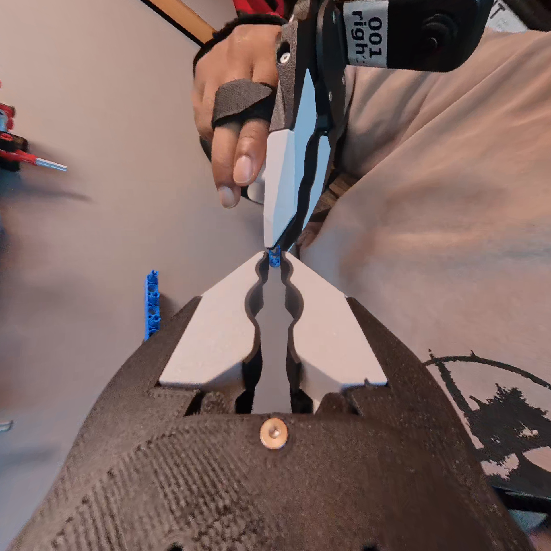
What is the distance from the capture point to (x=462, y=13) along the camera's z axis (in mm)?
121

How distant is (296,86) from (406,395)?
14.6 centimetres

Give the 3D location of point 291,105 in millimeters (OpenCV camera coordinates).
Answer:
(9, -89, 122)

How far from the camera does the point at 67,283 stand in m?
0.144

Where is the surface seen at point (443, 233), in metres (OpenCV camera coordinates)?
(0.149, -0.038, 0.205)

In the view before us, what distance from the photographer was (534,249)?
6.63 inches

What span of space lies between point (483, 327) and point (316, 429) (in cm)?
19.9

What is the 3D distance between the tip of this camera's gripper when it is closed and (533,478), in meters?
0.236

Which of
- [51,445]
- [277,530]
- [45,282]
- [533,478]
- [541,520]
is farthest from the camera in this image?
[541,520]

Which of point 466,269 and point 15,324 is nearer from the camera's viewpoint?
point 15,324

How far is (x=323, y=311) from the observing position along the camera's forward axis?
8.9 cm

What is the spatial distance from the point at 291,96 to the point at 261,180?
6.0 centimetres

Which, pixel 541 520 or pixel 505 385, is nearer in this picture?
pixel 505 385

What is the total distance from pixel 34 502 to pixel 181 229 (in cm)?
18.5

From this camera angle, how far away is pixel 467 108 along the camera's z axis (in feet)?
0.756

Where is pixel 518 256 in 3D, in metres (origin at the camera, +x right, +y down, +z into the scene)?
(0.183, -0.014, 0.174)

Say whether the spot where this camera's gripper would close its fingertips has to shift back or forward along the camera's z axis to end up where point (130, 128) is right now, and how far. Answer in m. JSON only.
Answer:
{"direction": "forward", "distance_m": 0.088}

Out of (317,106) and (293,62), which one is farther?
(317,106)

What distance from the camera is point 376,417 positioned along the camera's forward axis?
0.057 metres

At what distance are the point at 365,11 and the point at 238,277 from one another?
184 millimetres

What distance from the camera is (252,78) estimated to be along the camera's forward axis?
0.144 meters

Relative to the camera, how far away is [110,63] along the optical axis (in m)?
0.274

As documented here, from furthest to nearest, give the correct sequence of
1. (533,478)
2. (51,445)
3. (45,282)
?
1. (533,478)
2. (45,282)
3. (51,445)

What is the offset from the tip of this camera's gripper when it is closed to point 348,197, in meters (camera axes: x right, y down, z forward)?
(0.091, -0.082, 0.133)

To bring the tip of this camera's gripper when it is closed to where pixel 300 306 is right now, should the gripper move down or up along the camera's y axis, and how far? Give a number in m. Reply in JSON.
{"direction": "down", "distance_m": 0.027}

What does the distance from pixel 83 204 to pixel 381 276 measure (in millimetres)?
259

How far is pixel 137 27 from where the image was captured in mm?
355
